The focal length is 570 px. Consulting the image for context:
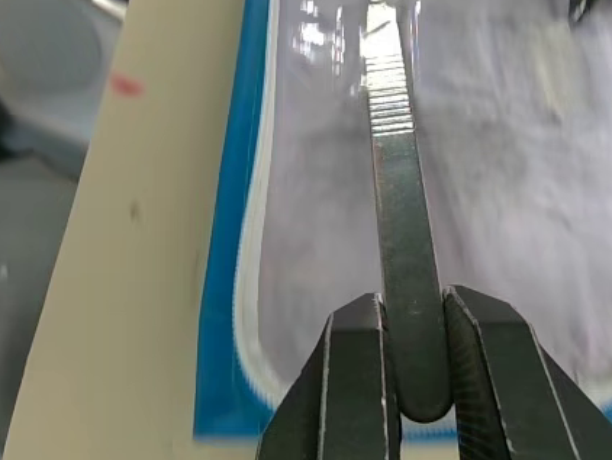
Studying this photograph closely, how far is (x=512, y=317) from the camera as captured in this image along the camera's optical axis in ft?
0.252

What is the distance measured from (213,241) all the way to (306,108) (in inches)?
1.52

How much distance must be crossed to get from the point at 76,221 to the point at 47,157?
0.687ft

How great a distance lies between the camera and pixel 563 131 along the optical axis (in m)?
0.137

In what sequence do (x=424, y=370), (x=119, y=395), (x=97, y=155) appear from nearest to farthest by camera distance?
(x=424, y=370)
(x=119, y=395)
(x=97, y=155)

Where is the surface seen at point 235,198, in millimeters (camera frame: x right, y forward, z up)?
(-16, 137, 7)

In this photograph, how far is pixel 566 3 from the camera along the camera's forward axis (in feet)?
0.493

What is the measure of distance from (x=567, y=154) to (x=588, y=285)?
3.3 cm

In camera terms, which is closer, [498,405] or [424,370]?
[498,405]

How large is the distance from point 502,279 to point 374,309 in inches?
1.93

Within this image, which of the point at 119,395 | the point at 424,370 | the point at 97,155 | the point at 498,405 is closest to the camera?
the point at 498,405

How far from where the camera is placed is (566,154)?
13.5 centimetres

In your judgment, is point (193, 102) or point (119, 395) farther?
point (193, 102)

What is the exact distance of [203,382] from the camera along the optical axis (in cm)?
12.3

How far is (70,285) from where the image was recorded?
136 mm

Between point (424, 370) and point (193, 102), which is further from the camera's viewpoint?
point (193, 102)

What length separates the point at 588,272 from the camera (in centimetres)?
12.4

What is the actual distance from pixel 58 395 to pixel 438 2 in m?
0.133

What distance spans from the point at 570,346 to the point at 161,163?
0.106 metres

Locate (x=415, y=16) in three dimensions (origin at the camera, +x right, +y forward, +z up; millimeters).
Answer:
(28, 150, 55)

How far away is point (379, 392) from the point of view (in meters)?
0.067

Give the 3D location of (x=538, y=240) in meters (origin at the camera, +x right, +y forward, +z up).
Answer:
(0.053, 0.127, -0.002)

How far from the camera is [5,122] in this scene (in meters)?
0.303
